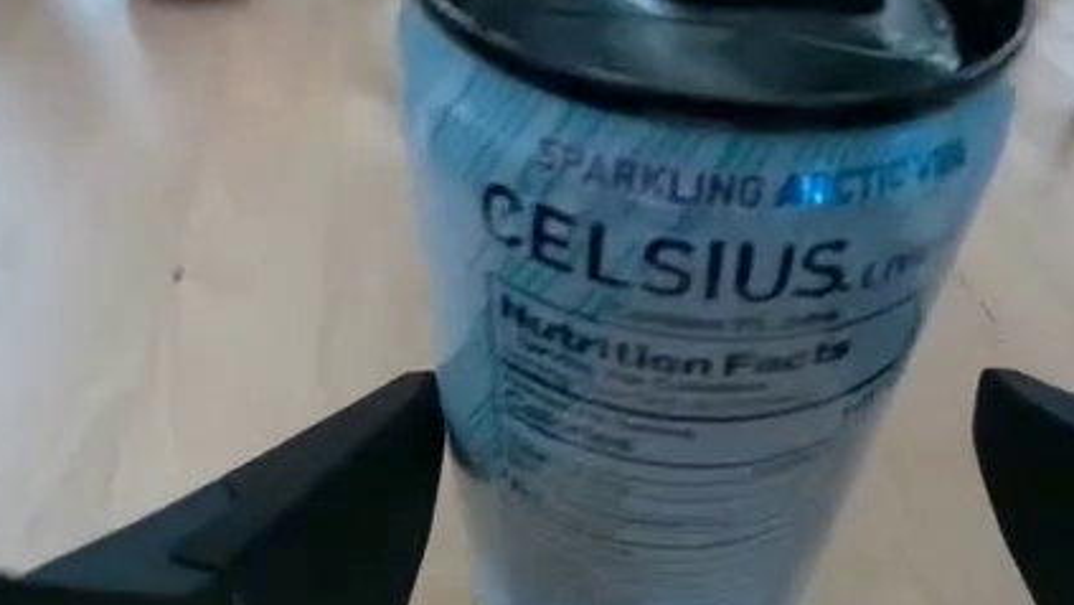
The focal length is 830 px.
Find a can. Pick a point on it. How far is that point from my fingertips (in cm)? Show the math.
Where the fingertips would meet: at (710, 417), depth ≈ 10.9 cm
Can: at (702, 120), depth ≈ 6.0 cm
Ahead = object depth - fingertip depth = 6.0 - 10.9 = -4.9 cm
Right of the fingertips ≈ -0.5 cm
Down from the fingertips ≈ -3.0 cm
Distance = √(ahead² + right² + down²) = √((-4.9)² + (-0.5)² + (-3.0)²) = 5.8 cm
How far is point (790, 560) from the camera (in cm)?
10.2
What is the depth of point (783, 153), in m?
0.06
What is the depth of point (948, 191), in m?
0.07
